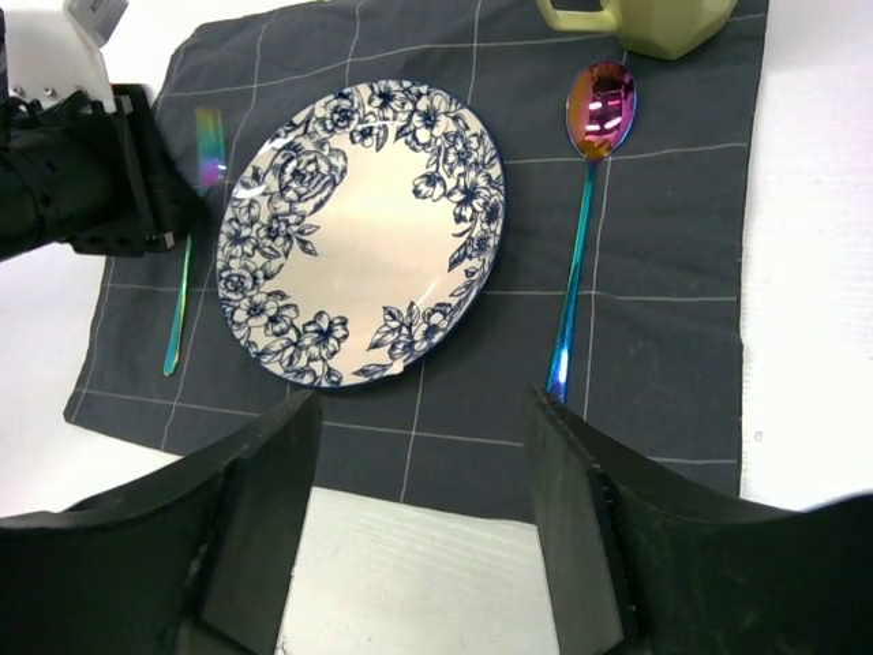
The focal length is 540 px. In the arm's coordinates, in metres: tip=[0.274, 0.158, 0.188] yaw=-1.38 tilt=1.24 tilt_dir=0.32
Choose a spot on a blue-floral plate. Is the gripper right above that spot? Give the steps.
Blue-floral plate: pixel (362, 228)
Where the gripper would land: (543, 458)
Error right in the picture ≈ -0.106 m
Error up in the picture ≈ 0.156 m
Picture right, in the arm's axes = (cos(yaw), sin(yaw)) = (cos(-1.38), sin(-1.38)) = (0.190, -0.982)
Picture up, in the arm's axes = (-sin(yaw), cos(yaw)) = (0.982, 0.190)
Move = error right · picture right + error up · picture up = -0.106 · (0.190, -0.982) + 0.156 · (0.982, 0.190) = (0.133, 0.134) m
New position = tip + move = (0.274, 0.158) + (0.133, 0.134) = (0.407, 0.292) m
Distance to move = √(0.133² + 0.134²) = 0.189 m
Lined up (within 0.02 m)? 0.189 ≥ 0.02, so no
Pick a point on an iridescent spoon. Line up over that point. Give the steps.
Iridescent spoon: pixel (602, 101)
Where the gripper would land: (543, 458)
Error right in the picture ≈ 0.057 m
Error up in the picture ≈ 0.193 m
Picture right, in the arm's axes = (cos(yaw), sin(yaw)) = (cos(-1.38), sin(-1.38)) = (0.190, -0.982)
Picture up, in the arm's axes = (-sin(yaw), cos(yaw)) = (0.982, 0.190)
Move = error right · picture right + error up · picture up = 0.057 · (0.190, -0.982) + 0.193 · (0.982, 0.190) = (0.200, -0.019) m
New position = tip + move = (0.274, 0.158) + (0.200, -0.019) = (0.474, 0.139) m
Distance to move = √(0.200² + (-0.019)²) = 0.201 m
Lined up to begin with (within 0.02 m)? 0.201 ≥ 0.02, so no
